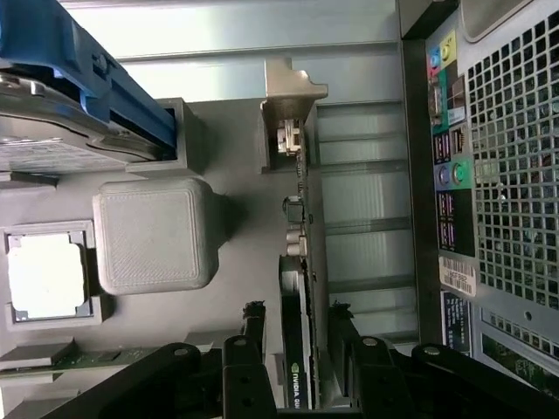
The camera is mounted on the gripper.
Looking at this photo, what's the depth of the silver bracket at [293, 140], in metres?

0.147 m

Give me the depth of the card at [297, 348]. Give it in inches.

6.0 in

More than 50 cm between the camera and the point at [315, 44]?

No

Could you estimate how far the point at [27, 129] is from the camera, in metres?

0.102 m

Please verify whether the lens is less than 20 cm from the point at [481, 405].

Yes

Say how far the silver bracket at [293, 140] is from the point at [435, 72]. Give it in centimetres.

11.9 cm

